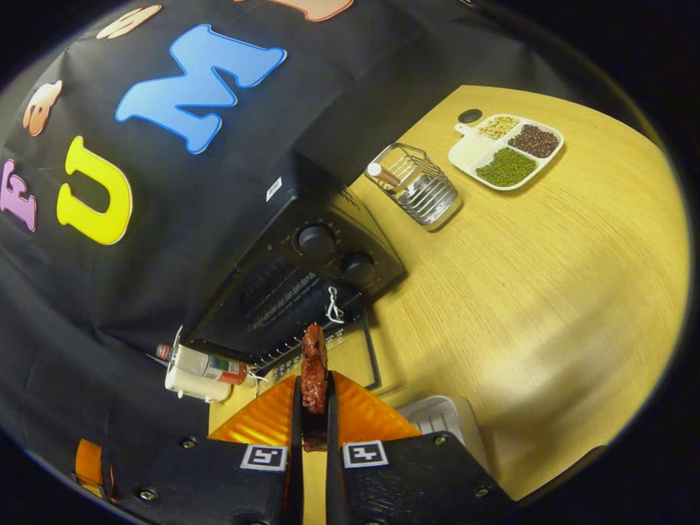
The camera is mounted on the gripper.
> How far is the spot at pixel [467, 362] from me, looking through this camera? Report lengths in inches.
Approx. 8.1 in.
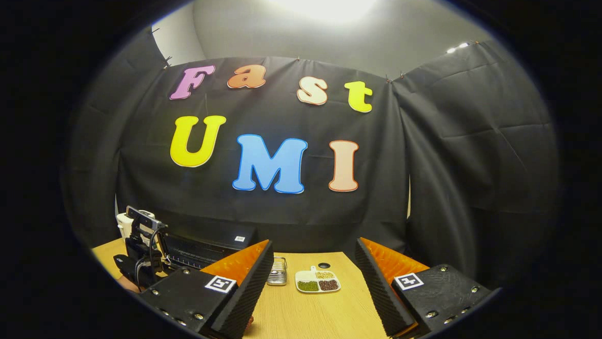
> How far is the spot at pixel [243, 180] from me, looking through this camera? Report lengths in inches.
Approx. 28.2 in.
